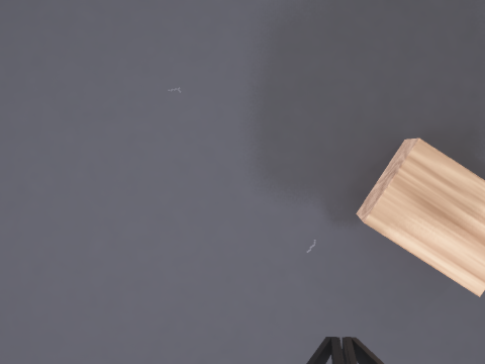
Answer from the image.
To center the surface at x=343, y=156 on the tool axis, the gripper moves 0.6 cm right and 5.9 cm up.
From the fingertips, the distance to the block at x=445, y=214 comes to 7.8 cm.
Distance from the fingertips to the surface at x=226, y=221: 9.7 cm.
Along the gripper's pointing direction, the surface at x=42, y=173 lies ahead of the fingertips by 7.7 cm.
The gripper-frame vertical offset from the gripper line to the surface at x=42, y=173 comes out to 5.0 cm up.
